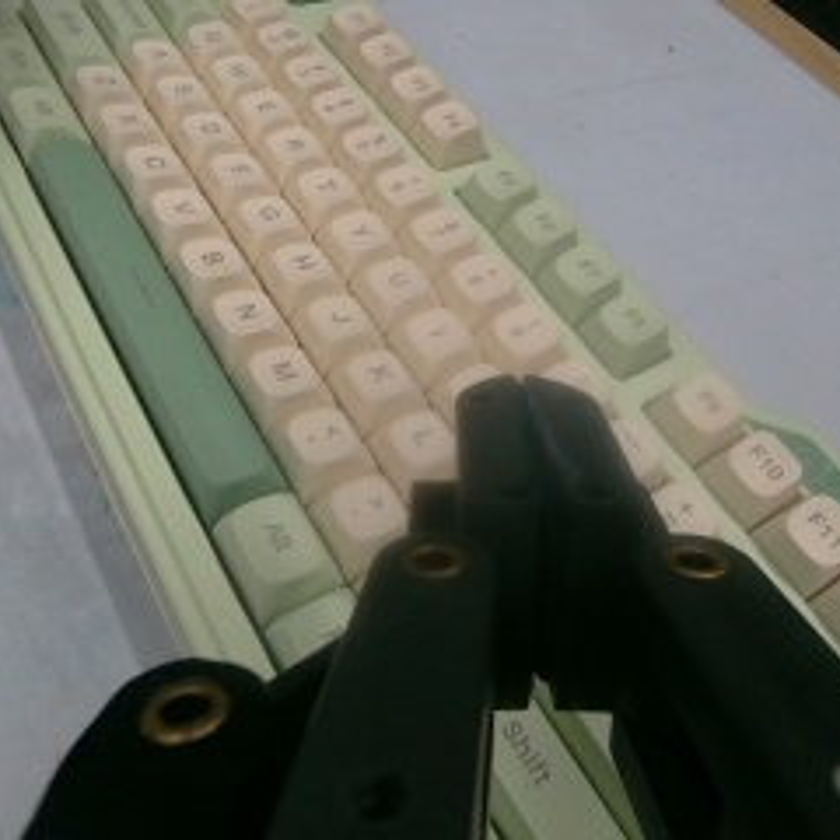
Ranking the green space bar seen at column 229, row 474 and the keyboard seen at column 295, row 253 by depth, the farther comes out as the keyboard.
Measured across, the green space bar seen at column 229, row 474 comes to 18 millimetres.
